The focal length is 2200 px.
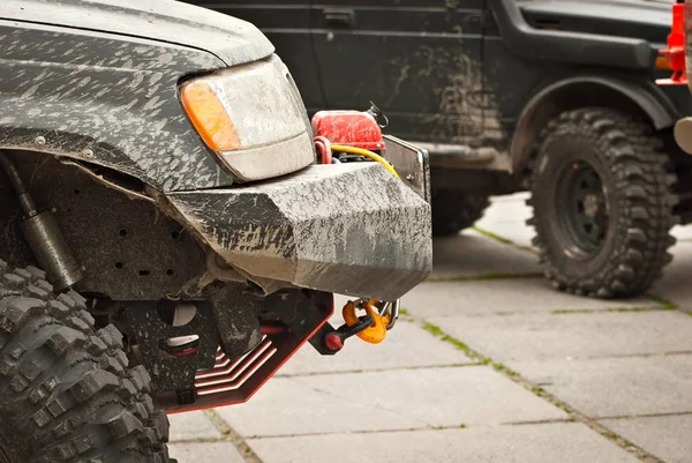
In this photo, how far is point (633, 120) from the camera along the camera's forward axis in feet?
37.5

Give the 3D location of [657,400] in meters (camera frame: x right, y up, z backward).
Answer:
(1.23, -0.66, -8.68)

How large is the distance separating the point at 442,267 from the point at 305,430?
536cm

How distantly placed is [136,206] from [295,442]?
2.43m

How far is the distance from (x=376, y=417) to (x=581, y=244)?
3.97 metres

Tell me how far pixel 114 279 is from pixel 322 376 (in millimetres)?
3704

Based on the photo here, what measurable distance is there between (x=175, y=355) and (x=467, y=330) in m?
4.85

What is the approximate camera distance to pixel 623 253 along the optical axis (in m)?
11.4

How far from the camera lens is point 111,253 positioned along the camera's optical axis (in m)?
5.60

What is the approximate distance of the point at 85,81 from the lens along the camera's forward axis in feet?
16.4

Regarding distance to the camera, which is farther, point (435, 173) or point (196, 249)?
point (435, 173)

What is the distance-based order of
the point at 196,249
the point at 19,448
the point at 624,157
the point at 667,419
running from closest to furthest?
the point at 19,448
the point at 196,249
the point at 667,419
the point at 624,157

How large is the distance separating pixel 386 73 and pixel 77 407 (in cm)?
780

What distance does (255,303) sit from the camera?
19.7 ft

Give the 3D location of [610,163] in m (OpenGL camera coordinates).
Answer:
(1.36, 0.35, -11.35)

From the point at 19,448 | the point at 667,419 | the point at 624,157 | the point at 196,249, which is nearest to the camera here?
the point at 19,448

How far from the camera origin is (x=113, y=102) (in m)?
4.99

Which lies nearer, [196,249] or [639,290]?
[196,249]

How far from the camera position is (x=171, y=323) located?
608 cm

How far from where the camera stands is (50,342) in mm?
4806

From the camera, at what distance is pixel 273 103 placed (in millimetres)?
5561

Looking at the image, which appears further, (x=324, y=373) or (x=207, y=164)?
(x=324, y=373)

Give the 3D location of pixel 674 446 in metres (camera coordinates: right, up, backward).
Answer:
(1.15, -0.75, -7.73)
